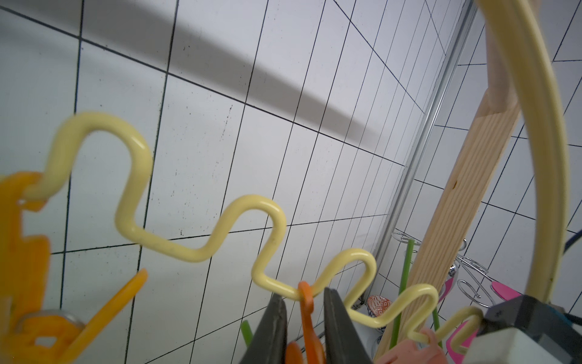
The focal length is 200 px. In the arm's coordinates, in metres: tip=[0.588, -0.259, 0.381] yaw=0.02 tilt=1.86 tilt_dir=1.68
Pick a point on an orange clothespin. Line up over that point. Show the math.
Orange clothespin: at (307, 311)
Going straight down, the gripper lands at: (300, 298)
Offset right in the image ≈ 0.003 m
Offset up in the image ≈ -0.008 m
Image right, in the arm's axes = (cos(yaw), sin(yaw)) = (cos(0.02), sin(0.02)) = (1.000, 0.020)
Image up, in the arm's axes = (-sin(yaw), cos(yaw)) = (-0.020, 1.000)
Move = offset right × image right + offset up × image up = 0.003 × (1.000, 0.020) + (-0.008) × (-0.020, 1.000) = (0.003, -0.008) m
Goal = tip + move = (0.588, -0.259) + (0.003, -0.008) = (0.591, -0.267) m
Length of the move = √(0.003² + (-0.008)²) = 0.009 m
Lined up to begin with (within 0.02 m)? 0.009 < 0.02, so yes
